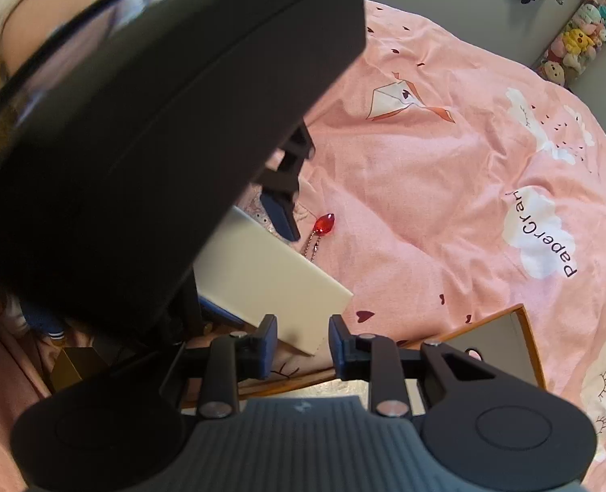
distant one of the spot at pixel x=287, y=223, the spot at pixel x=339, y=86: The spot at pixel x=339, y=86
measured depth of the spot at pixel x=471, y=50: 51 cm
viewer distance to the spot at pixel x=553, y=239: 30 cm
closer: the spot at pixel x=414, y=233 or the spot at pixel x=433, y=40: The spot at pixel x=414, y=233
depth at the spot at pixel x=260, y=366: 10 cm
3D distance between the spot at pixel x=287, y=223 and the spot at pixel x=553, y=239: 36 cm
